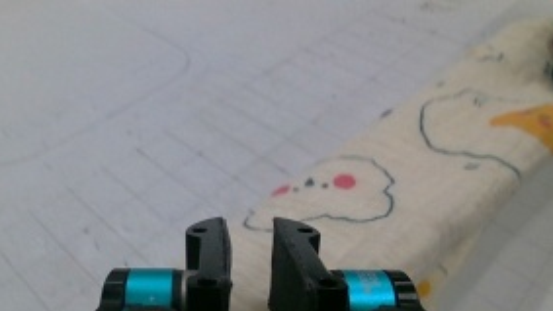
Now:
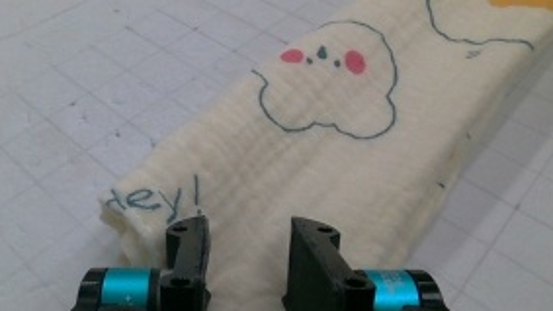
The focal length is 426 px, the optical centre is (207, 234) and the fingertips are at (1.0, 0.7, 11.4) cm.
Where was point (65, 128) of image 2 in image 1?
[78, 256]
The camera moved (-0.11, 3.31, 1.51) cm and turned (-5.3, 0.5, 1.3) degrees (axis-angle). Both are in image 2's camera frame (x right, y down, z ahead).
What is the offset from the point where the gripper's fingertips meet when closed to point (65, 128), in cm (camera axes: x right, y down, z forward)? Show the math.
In image 1: (78, 256)
Lens distortion: small
With the camera's turn undone = (78, 256) rotated by (5.3, -0.5, -1.3) degrees = (74, 220)
Disparity in y = 220 - 128 = 92 px
Pixels from centre = 220 - 234 = -14 px
Depth = (focal length * move down - pixels from centre * move ahead) / disparity = (426 * 3.31 - (-14) * 1.51) / 92 = (1410.06 - (-21.14)) / 92 = 1431.2 / 92 = 15.6 cm
Right of the camera = (x - centre x) * depth / focal length = (65 - 207) * 15.6 / 426 = -5.2 cm
Down from the camera = (y - centre y) * depth / focal length = (128 - 234) * 15.6 / 426 = -3.9 cm
From the fingertips = (right, down, depth) - fingertips = (-5.2, -3.9, 15.6) - (1.0, 0.7, 11.4) = (-6.2, -4.6, 4.2) cm
If I closed now, would that point be between the fingertips? no
